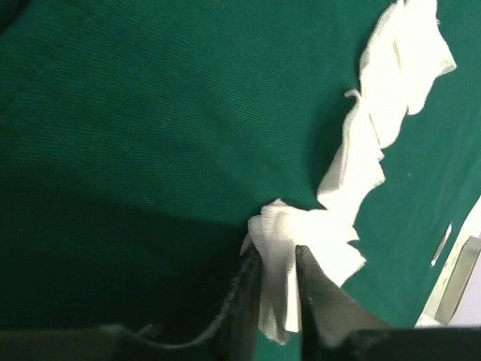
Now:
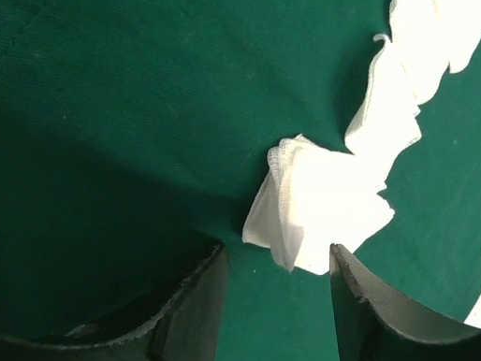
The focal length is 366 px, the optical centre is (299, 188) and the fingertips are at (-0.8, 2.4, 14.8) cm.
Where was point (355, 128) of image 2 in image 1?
[330, 188]
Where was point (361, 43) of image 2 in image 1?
[334, 100]
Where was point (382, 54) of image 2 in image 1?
[355, 115]
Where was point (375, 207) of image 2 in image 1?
[345, 254]
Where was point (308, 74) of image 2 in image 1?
[285, 139]
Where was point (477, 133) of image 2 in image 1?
[427, 164]
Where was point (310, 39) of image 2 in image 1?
[287, 104]
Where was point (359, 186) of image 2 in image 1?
[332, 240]
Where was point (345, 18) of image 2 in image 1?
[320, 78]
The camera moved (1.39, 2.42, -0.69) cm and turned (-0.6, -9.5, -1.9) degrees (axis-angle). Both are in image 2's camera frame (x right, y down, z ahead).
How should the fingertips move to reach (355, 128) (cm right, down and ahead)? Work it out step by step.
Same point in image 1: (330, 188)
Lens distortion: small
Without the rotation = (330, 188) rotated by (0.6, 9.5, 1.9) degrees = (393, 186)
Parallax in y = 186 - 128 = 58 px
Pixels from centre = 186 - 188 = -2 px
Depth = (focal length * move down - pixels from centre * move ahead) / parallax = (366 * 2.42 - (-2) * (-0.69)) / 58 = (885.72 - 1.38) / 58 = 884.34 / 58 = 15.2 cm
Right of the camera = (x - centre x) * depth / focal length = (355 - 299) * 15.2 / 366 = 2.3 cm
Down from the camera = (y - centre y) * depth / focal length = (128 - 188) * 15.2 / 366 = -2.5 cm
Offset = (right, down, depth) - fingertips = (2.3, -2.5, 15.2) - (-0.8, 2.4, 14.8) = (3.1, -4.9, 0.4) cm
Between the fingers? no
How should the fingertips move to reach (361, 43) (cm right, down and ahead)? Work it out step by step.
Same point in image 1: (334, 100)
Lens distortion: small
Without the rotation = (334, 100) rotated by (0.6, 9.5, 1.9) degrees = (400, 95)
Parallax in y = 95 - 43 = 52 px
Pixels from centre = 95 - 188 = -93 px
Depth = (focal length * move down - pixels from centre * move ahead) / parallax = (366 * 2.42 - (-93) * (-0.69)) / 52 = (885.72 - 64.17) / 52 = 821.55 / 52 = 15.8 cm
Right of the camera = (x - centre x) * depth / focal length = (361 - 299) * 15.8 / 366 = 2.7 cm
Down from the camera = (y - centre y) * depth / focal length = (43 - 188) * 15.8 / 366 = -6.3 cm
Offset = (right, down, depth) - fingertips = (2.7, -6.3, 15.8) - (-0.8, 2.4, 14.8) = (3.5, -8.7, 1.0) cm
Between the fingers? no
